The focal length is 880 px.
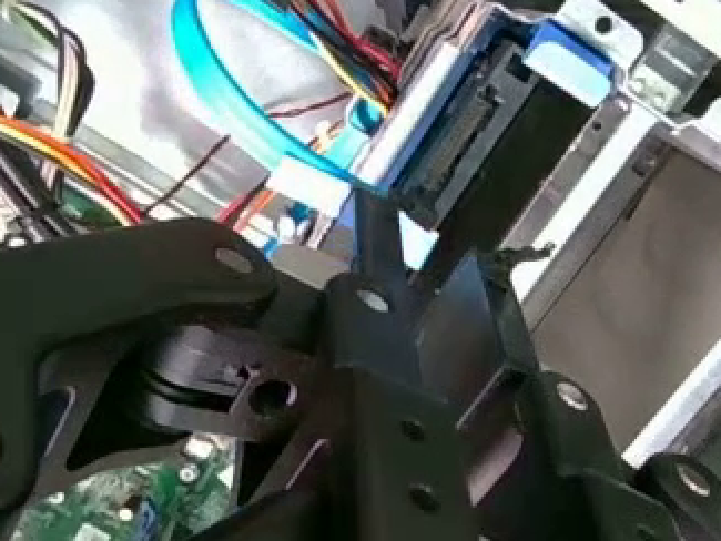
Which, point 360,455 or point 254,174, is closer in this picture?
point 360,455

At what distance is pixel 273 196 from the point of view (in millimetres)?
266

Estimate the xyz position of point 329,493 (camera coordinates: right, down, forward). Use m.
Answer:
(-0.003, 0.022, 0.086)

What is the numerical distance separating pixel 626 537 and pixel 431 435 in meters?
0.023

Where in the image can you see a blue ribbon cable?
(194, 36)

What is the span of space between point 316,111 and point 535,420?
0.752 feet

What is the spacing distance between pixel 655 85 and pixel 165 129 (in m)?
0.209

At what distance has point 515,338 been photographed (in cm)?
13.6

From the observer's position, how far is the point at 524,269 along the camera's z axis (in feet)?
0.611

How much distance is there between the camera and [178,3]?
179mm

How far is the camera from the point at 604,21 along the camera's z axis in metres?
0.169

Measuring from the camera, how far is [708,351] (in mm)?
180

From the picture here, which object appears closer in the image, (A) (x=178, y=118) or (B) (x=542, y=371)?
(B) (x=542, y=371)

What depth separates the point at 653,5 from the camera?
0.517 feet

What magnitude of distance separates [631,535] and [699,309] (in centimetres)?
15.2

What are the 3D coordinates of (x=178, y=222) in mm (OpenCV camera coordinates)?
(-23, -6, 112)

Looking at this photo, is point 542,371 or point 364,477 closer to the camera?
point 364,477

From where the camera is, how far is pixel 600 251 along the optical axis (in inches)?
12.99

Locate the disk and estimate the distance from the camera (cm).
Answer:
(498,111), 17.9 cm
